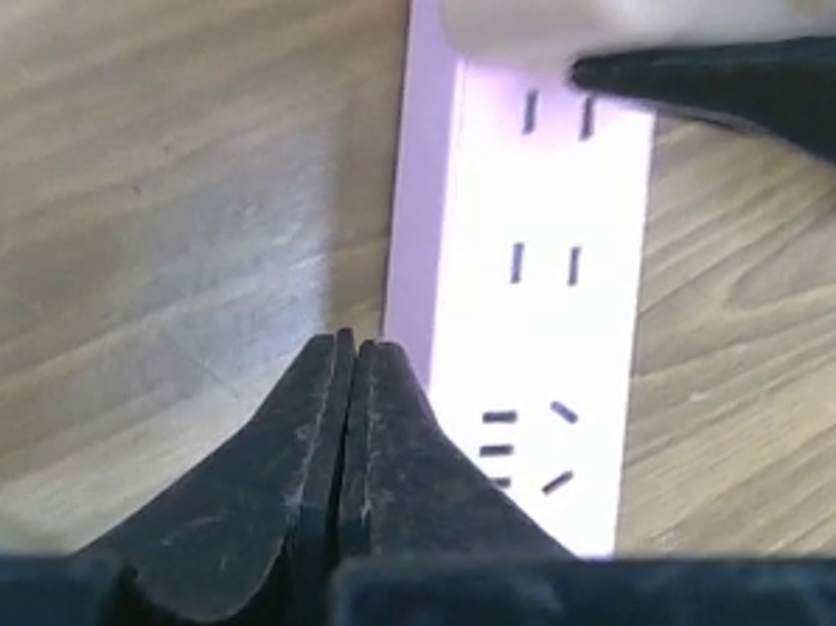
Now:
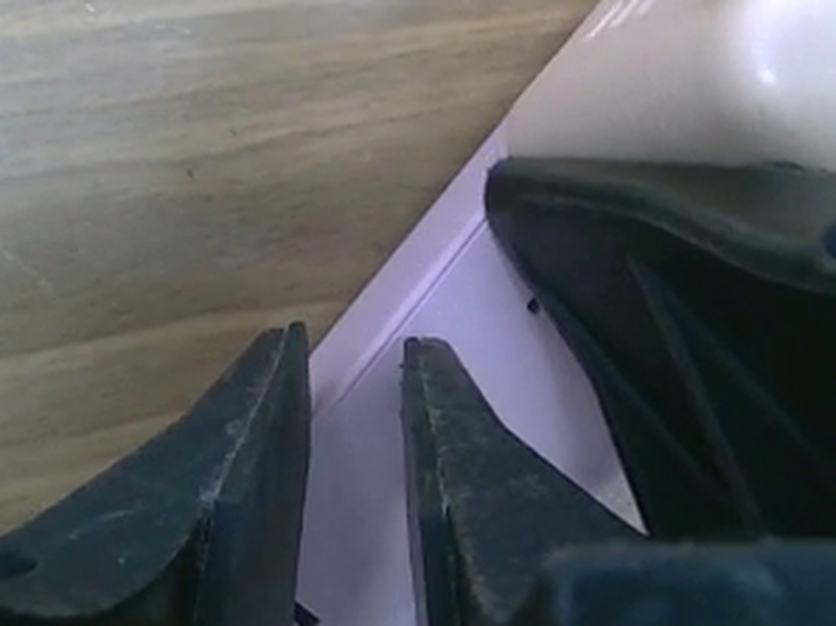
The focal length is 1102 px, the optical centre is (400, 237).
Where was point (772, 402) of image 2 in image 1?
moved
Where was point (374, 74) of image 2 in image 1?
[275, 69]
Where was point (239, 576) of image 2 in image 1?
on the gripper
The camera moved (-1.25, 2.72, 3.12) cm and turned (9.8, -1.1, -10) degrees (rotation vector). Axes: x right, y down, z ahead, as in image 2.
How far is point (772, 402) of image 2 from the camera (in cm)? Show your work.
Match in image 1: it moved, so can't triangulate
Depth by eye ≈ 10.5 cm
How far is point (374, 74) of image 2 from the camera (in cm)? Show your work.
Match in image 1: (275, 69)
Lens distortion: small
With the camera's turn undone = (275, 69) rotated by (-9.8, 1.1, 10) degrees = (312, 241)
Parallax in y = 241 − 74 = 167 px
Pixels from centre = 241 − 237 = 4 px
Depth = (focal length × move down − pixels from centre × move ahead) / parallax = (1102 × 2.72 − 4 × 3.12) / 167 = (2997.44 − 12.48) / 167 = 2984.96 / 167 = 17.9 cm
